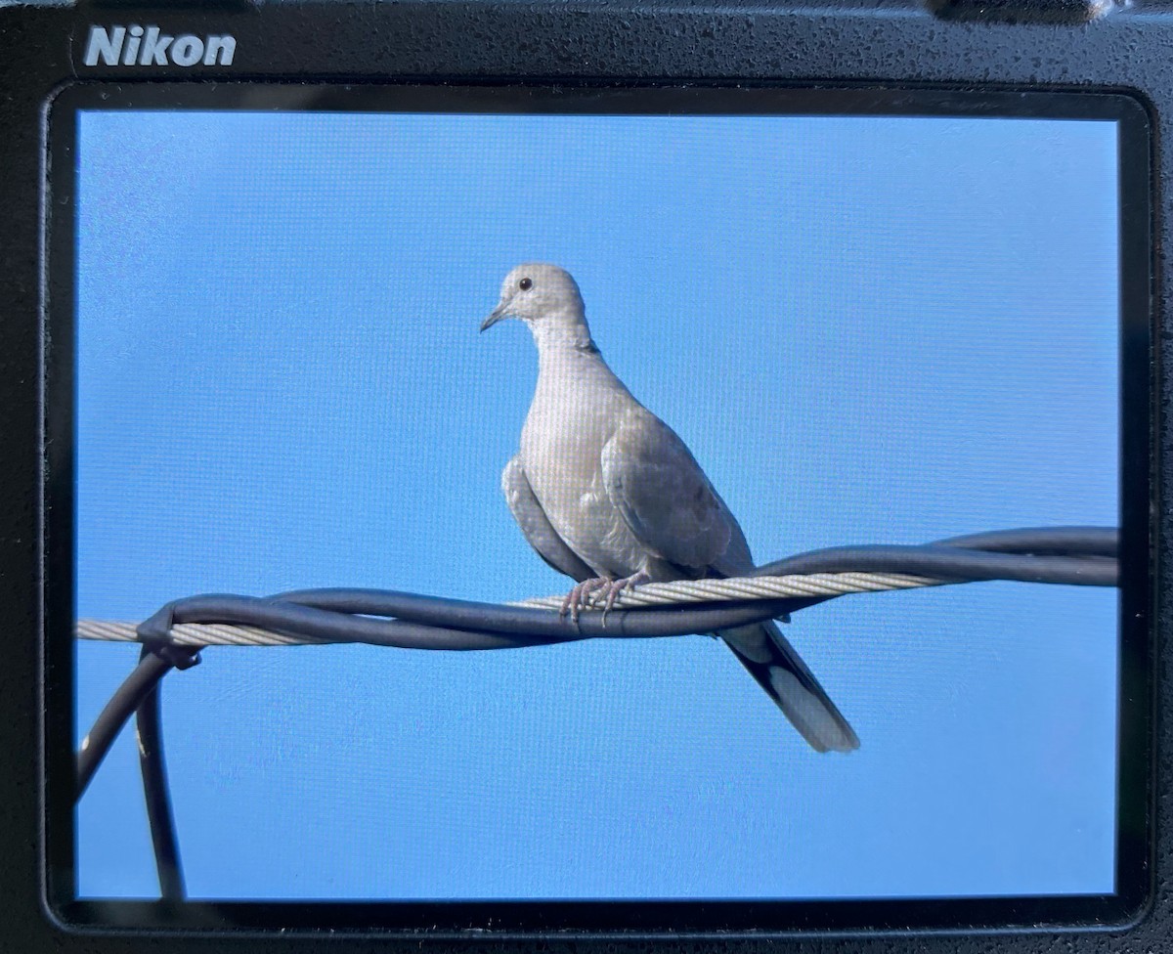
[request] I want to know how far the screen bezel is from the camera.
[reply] 8.7 cm
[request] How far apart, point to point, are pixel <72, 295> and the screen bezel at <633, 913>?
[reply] 5.2 cm
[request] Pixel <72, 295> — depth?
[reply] 8.8 cm
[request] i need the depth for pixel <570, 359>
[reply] 8.9 cm
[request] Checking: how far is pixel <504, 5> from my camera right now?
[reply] 8.8 cm
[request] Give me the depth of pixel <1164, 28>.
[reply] 8.9 cm
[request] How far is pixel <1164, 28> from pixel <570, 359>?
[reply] 4.3 cm
